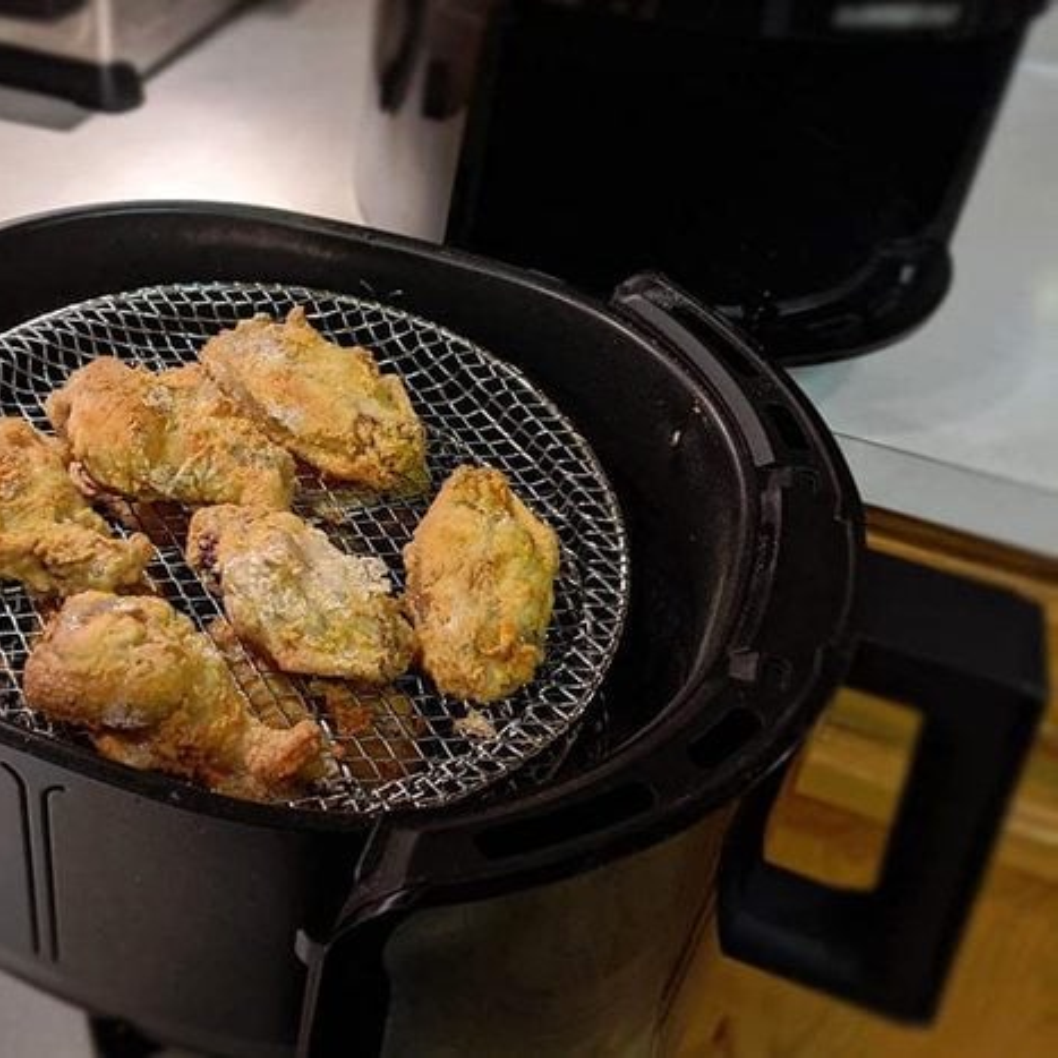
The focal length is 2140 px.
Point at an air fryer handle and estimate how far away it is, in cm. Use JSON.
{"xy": [936, 800], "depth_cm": 56.4}
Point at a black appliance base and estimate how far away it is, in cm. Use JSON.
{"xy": [21, 69], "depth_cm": 126.7}
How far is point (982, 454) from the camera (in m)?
0.808
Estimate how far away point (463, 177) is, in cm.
90.4
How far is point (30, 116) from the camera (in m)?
1.249
